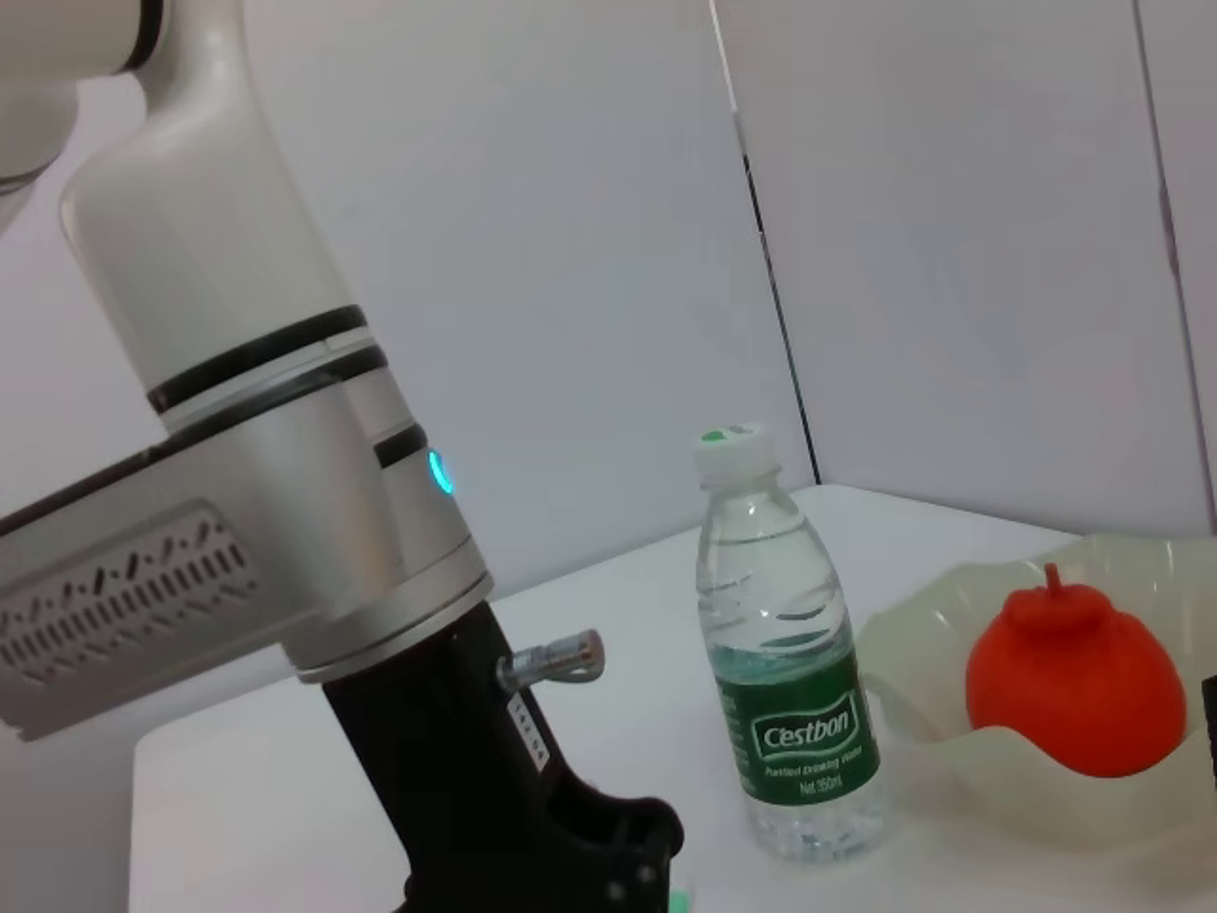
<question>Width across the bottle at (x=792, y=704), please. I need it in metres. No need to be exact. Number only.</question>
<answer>0.06</answer>
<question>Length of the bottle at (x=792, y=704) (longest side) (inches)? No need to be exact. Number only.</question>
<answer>7</answer>
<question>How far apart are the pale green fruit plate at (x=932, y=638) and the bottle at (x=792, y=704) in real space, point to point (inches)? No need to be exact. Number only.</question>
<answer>5</answer>
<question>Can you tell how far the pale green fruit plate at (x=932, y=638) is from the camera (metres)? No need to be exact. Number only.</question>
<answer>0.55</answer>
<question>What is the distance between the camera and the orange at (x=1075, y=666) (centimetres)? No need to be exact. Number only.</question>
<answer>47</answer>
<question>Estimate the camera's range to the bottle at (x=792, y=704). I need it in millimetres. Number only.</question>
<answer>450</answer>
